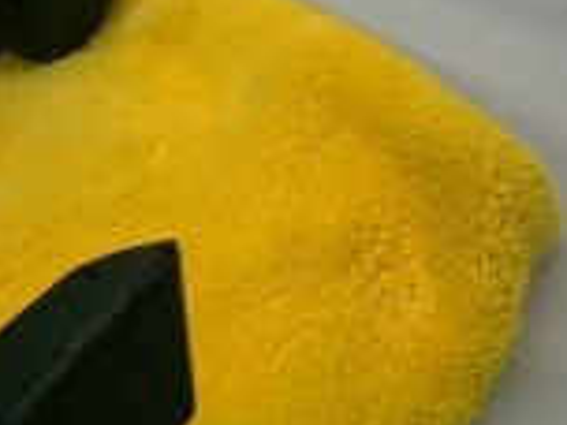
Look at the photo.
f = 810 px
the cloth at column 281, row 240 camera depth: 15.1 cm
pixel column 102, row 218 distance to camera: 16.8 cm
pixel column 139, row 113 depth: 17.8 cm
